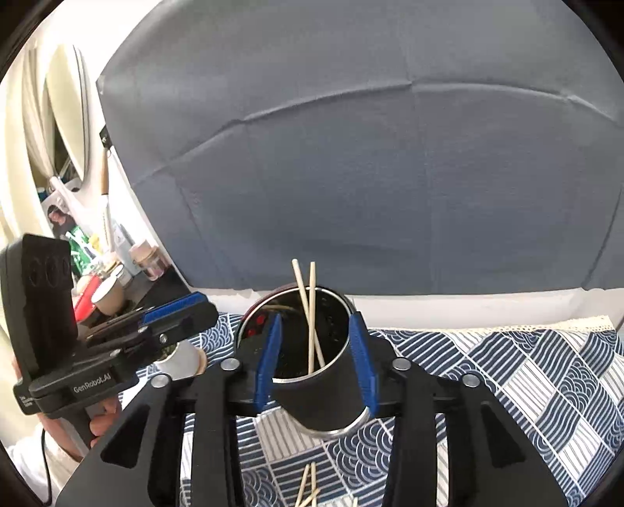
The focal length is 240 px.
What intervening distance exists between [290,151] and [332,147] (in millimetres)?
54

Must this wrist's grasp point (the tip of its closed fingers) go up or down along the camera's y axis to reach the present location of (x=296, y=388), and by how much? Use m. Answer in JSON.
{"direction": "down", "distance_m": 0.053}

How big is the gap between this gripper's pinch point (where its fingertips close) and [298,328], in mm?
114

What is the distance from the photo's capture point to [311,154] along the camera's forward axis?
0.273 m

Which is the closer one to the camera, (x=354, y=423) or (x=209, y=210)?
(x=354, y=423)

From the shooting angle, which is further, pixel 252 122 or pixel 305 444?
pixel 252 122

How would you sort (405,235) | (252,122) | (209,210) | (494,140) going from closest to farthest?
(494,140), (252,122), (405,235), (209,210)

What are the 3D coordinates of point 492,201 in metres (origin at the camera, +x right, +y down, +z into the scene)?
(0.223, -0.072, 0.226)

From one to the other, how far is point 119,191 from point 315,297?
599 millimetres

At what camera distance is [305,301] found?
0.718 feet

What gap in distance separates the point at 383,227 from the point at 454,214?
0.097 metres

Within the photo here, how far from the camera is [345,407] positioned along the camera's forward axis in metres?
0.199

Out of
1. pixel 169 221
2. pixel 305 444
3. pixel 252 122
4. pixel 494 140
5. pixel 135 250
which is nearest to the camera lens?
pixel 494 140

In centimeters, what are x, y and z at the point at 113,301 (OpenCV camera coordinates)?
(-49.2, 10.4, 44.1)

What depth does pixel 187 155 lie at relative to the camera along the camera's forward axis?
0.329 meters

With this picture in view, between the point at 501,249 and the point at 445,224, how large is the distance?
0.100 m

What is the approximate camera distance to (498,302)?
30.8 centimetres

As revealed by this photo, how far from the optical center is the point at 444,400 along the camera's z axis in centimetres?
6.3

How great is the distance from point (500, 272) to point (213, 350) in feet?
1.642

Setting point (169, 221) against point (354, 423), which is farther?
point (169, 221)

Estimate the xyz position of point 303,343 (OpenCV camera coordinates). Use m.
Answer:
(-0.008, 0.088, 0.240)

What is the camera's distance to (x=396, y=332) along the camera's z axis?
1.090 feet

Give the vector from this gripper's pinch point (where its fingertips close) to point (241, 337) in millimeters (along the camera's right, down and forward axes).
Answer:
(-62, 32, 69)

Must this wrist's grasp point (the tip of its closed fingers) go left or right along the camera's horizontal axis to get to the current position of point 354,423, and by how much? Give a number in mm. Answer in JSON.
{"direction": "right", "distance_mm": 52}

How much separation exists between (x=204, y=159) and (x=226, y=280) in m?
0.278

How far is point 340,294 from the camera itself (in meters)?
0.208

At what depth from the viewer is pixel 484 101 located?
160mm
